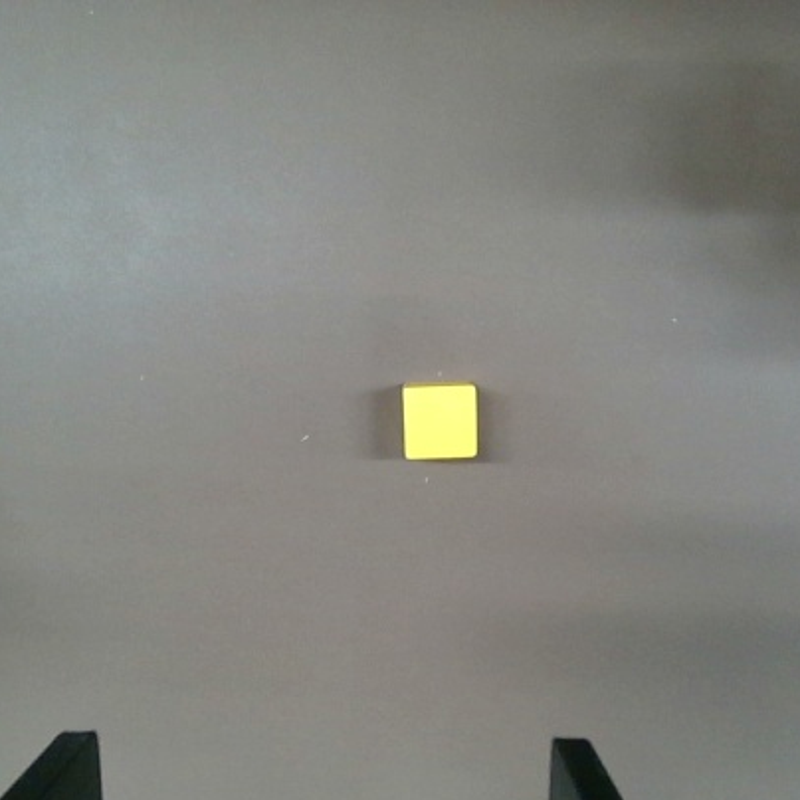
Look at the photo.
Prompt: I'm trying to aim at the yellow block — tell me the sideways and up/down shift. Answer in millimeters. Roughly is fine.
Response: Shift it 56 mm to the right and 63 mm up.

Prompt: How far must I push the gripper forward so the fingertips line up with the yellow block? Answer in millimeters. Roughly is fine.
Response: The yellow block: 384 mm.

